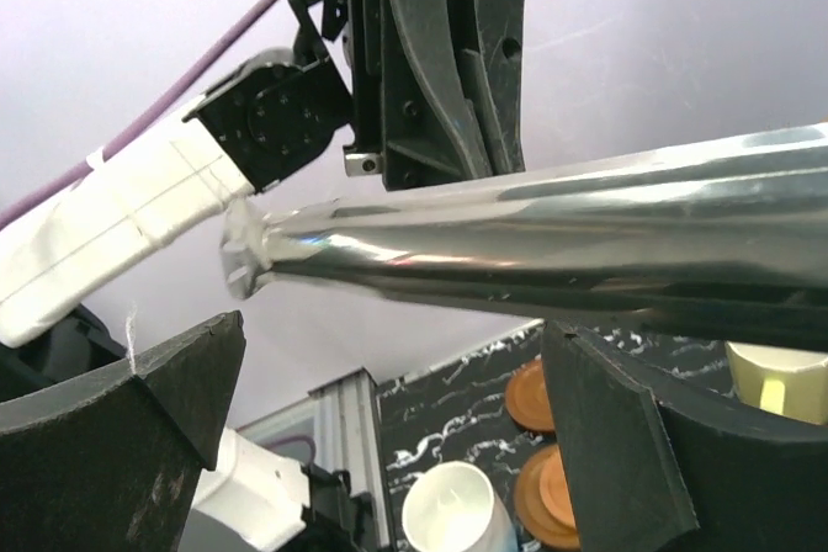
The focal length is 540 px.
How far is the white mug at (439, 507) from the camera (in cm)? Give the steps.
Physical span ≈ 9.2 cm
Edge pixels: (403, 507), (504, 507)
Apparent span = 504 - 403 = 101 px
Distance from the camera = focal length · physical span / apparent span = 540 · 9.2 / 101 = 49.2 cm
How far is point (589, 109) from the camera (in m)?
0.652
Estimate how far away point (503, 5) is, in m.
0.197
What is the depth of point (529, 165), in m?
0.675
